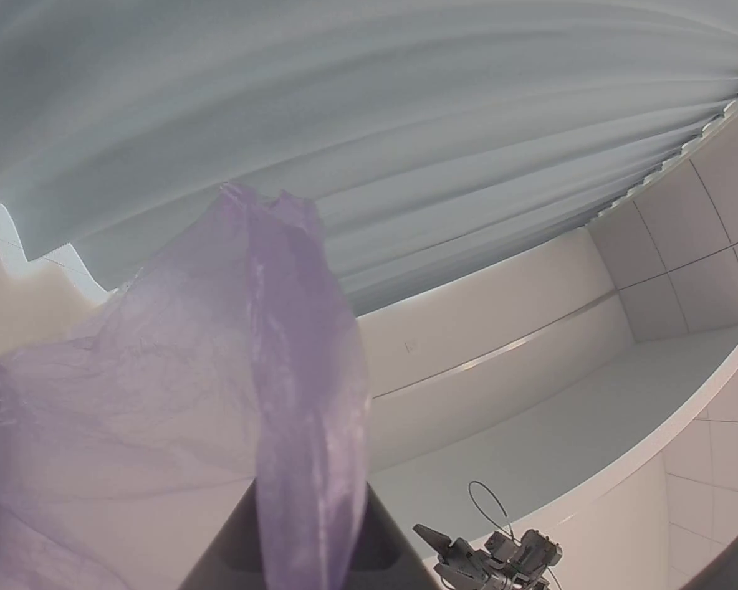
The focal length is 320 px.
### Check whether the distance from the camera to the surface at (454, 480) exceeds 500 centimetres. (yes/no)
no

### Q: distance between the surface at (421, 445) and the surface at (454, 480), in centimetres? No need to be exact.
34 centimetres

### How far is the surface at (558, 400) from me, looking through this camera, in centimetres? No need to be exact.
228 centimetres

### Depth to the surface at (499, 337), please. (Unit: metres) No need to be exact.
2.34 metres

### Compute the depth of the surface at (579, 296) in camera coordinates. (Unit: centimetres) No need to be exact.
241 centimetres

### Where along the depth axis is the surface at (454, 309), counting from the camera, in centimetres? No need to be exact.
235 centimetres

